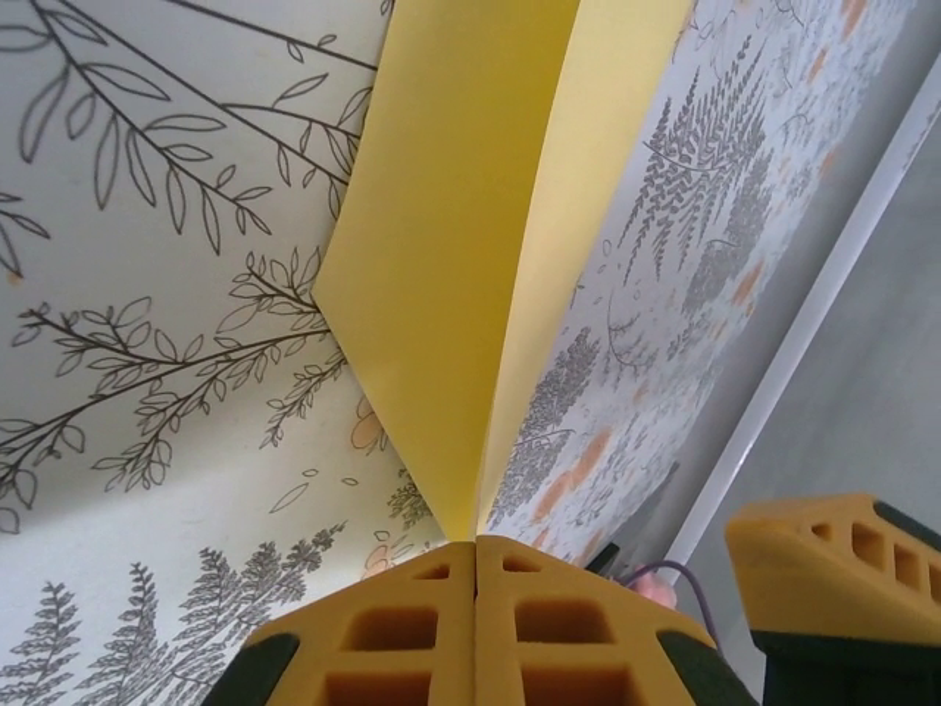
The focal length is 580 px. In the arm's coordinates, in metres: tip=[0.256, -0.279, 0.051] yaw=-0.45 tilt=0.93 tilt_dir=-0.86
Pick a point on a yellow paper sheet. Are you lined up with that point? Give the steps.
Yellow paper sheet: at (507, 109)
Spot straight below the gripper: (305, 439)
Error right in the image ≈ 0.032 m
Error up in the image ≈ 0.059 m
Image right, in the arm's axes = (cos(yaw), sin(yaw)) = (cos(-0.45), sin(-0.45)) = (0.900, -0.435)
Image up, in the arm's axes = (-sin(yaw), cos(yaw)) = (0.435, 0.900)
Move = error right × image right + error up × image up = 0.032 × (0.900, -0.435) + 0.059 × (0.435, 0.900) = (0.054, 0.039) m
New position = tip + move = (0.256, -0.279) + (0.054, 0.039) = (0.310, -0.240) m
Length of the move = √(0.054² + 0.039²) = 0.067 m
Lined up (within 0.02 m)? 0.067 ≥ 0.02, so no
